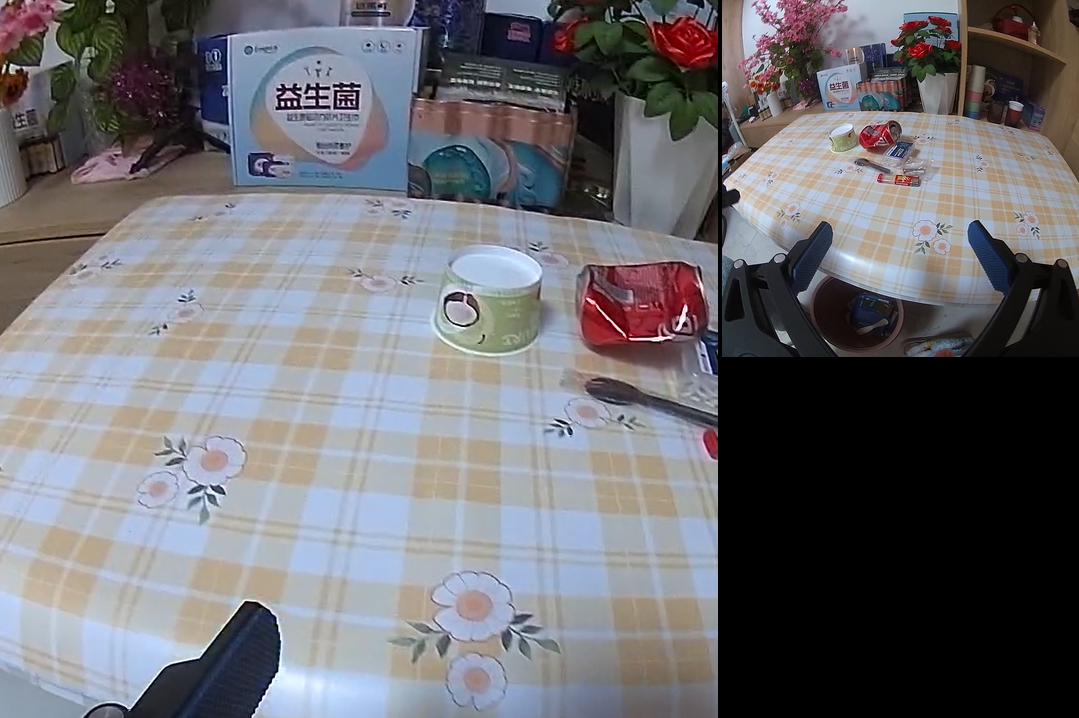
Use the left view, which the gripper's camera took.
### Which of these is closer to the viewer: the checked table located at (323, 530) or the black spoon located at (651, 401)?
The nearer one is the checked table.

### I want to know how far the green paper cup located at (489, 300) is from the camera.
0.377 metres.

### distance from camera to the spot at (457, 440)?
The spot at (457, 440) sits about 0.328 metres away.

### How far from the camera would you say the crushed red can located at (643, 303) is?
Its depth is about 0.381 metres.

